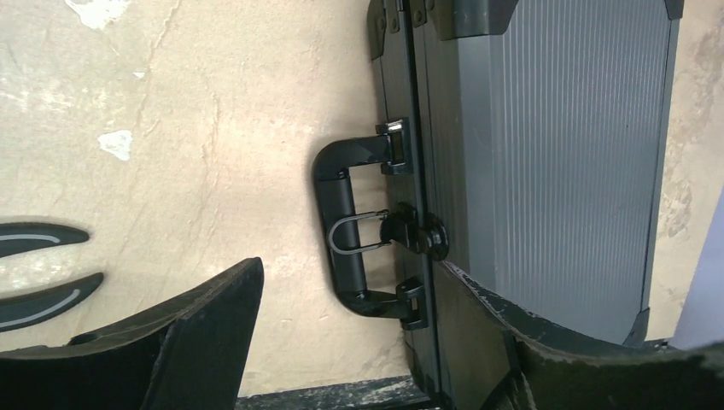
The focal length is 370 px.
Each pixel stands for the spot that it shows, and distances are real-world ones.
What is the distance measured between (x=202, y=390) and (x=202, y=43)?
0.666 feet

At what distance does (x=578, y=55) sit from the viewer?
0.733ft

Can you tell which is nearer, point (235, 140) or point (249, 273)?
point (249, 273)

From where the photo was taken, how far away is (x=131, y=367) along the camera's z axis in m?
0.06

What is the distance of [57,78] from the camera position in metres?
0.20

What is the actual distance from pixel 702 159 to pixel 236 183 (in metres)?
0.62

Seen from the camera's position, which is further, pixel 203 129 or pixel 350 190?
pixel 350 190

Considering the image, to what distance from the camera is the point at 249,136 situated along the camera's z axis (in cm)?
24.5

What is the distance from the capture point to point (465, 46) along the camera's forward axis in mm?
188

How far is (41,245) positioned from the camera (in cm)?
20.1

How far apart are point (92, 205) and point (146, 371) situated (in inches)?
7.55

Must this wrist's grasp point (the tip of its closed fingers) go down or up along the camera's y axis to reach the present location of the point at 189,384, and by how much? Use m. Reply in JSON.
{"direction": "down", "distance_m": 0.017}

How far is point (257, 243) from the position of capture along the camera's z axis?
262mm

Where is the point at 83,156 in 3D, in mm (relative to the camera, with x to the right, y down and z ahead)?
(-161, -28, 208)

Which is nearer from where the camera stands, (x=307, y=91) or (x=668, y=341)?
(x=307, y=91)

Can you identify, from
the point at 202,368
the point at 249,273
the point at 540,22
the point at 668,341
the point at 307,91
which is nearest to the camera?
the point at 202,368

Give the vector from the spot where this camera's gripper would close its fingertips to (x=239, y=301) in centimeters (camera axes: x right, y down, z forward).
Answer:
(-3.4, 0.6, -3.0)

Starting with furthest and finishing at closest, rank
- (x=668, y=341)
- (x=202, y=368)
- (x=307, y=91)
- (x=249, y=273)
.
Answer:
(x=668, y=341) > (x=307, y=91) > (x=249, y=273) > (x=202, y=368)

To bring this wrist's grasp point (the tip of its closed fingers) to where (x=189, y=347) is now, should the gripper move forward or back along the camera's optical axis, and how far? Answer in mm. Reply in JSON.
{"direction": "back", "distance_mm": 64}

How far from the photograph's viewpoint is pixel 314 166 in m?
0.26

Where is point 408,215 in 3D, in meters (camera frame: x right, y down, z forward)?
(0.029, 0.006, 0.258)

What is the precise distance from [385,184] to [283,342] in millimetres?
149

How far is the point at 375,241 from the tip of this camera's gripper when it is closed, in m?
0.15

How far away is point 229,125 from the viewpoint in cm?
23.8

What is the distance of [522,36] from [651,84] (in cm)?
13.6

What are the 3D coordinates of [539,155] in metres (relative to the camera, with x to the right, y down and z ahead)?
(0.106, -0.032, 0.226)

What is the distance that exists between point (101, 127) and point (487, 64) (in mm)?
218
